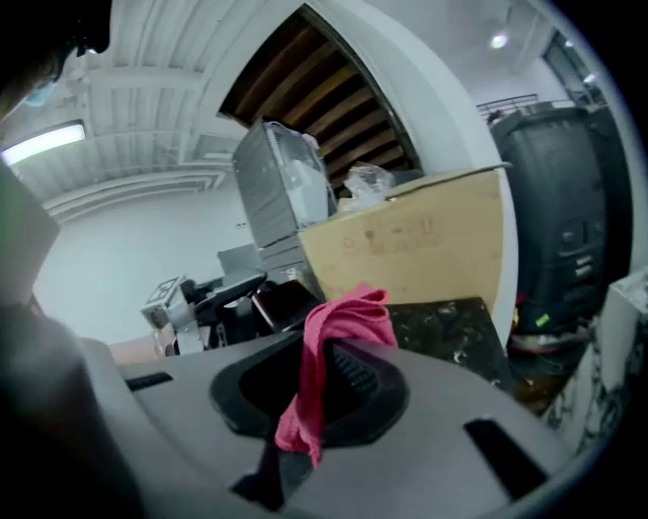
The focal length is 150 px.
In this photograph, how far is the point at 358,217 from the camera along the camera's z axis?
331mm

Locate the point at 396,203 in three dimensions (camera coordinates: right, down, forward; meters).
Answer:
(0.159, -0.110, 0.272)

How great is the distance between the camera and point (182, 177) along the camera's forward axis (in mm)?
1568

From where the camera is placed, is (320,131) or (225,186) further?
(225,186)

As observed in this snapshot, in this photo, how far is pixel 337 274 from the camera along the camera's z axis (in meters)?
0.444

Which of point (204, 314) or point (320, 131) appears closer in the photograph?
point (204, 314)

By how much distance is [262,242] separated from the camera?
3.547 feet

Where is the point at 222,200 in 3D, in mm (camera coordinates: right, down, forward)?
(-1596, -1002, 2289)

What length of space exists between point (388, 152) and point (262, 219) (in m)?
1.725

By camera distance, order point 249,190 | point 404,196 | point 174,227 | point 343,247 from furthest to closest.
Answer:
point 174,227 > point 249,190 > point 343,247 > point 404,196

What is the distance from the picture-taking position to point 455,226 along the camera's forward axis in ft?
0.743

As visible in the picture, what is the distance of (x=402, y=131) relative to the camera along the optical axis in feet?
4.489

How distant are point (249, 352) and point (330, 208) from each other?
3.438 feet

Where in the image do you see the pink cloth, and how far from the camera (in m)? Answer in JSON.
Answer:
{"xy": [344, 319], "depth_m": 0.104}

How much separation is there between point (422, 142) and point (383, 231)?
1.326 metres

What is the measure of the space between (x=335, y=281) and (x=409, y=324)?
0.792 feet

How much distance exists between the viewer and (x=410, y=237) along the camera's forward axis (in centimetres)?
28.4

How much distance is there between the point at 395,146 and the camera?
1481mm
